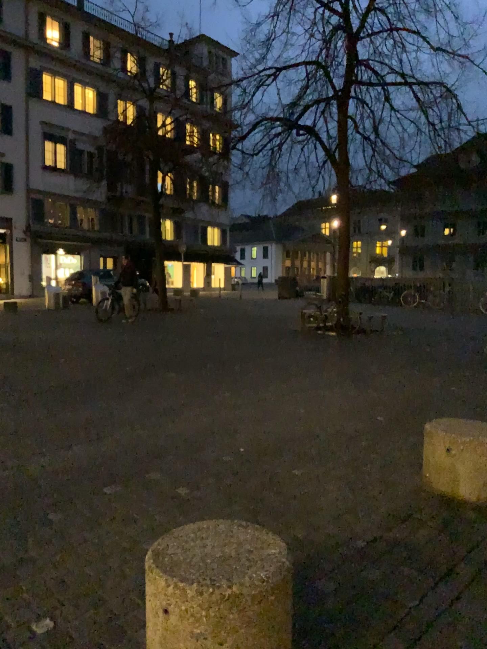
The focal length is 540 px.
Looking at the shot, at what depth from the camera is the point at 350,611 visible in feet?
7.24

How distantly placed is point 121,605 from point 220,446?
2173 millimetres

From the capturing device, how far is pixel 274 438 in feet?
14.9

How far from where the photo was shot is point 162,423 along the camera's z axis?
4.93m

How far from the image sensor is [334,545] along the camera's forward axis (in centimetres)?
276

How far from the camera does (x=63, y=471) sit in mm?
3623

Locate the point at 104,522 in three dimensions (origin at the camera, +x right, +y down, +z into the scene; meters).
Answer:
(-0.75, 1.11, 2.92)

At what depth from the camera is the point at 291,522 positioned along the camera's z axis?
3.01 meters

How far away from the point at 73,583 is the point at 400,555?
5.08 feet

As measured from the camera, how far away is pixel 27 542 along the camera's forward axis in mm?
2666

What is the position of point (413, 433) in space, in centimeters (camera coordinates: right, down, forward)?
(150, 102, 473)

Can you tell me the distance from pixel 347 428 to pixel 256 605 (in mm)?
3316

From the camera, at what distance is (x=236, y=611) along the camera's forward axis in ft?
5.37

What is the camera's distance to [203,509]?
3.11m

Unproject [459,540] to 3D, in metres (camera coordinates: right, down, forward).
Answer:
(1.14, 1.17, 2.83)
